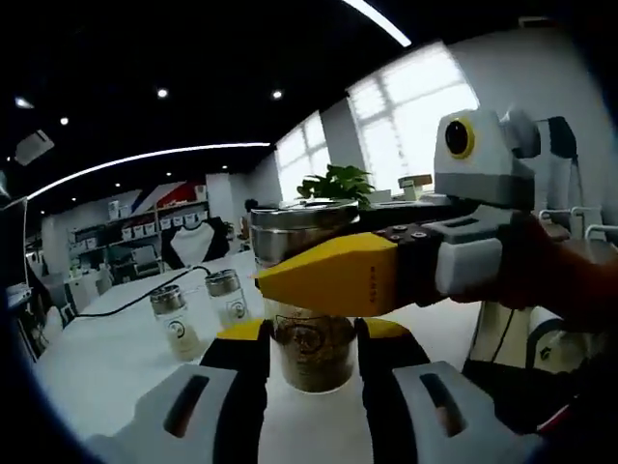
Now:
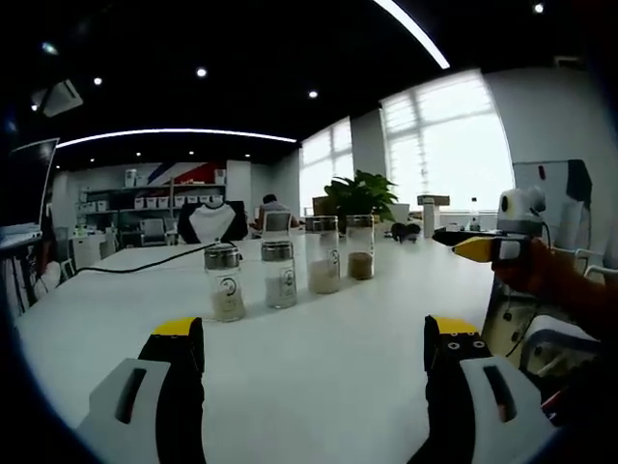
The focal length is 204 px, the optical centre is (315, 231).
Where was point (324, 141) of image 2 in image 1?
[298, 139]
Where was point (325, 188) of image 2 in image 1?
[298, 188]
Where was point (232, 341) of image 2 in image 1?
hidden
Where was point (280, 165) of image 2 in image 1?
[257, 172]
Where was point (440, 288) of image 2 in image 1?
hidden
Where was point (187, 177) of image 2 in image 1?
[169, 199]
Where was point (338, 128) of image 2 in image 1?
[309, 123]
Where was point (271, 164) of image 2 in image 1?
[248, 172]
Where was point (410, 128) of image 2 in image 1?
[381, 112]
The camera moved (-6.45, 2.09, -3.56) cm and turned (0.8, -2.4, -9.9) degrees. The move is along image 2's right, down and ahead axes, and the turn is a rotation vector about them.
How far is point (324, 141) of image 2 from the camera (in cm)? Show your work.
Match in image 1: (298, 139)
Lens distortion: too large to triangulate
Depth by eye: about 374.3 cm
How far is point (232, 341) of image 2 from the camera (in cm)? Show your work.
Match in image 1: hidden, so can't triangulate
Depth by eye: about 17.0 cm
